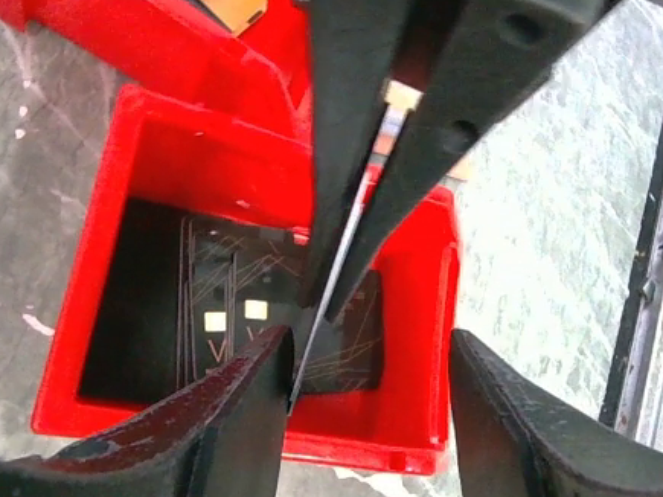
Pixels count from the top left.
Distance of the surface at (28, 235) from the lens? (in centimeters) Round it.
26 cm
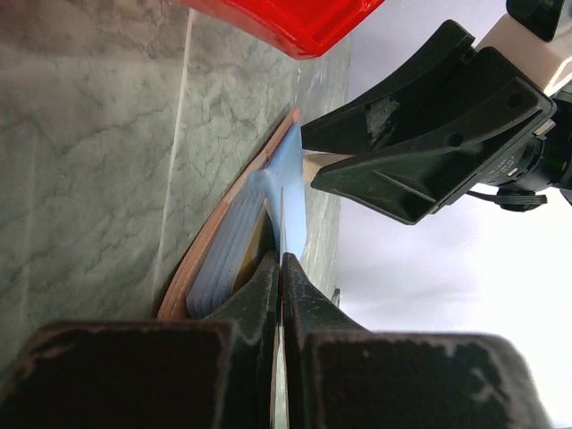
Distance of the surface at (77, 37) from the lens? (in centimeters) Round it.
7 cm
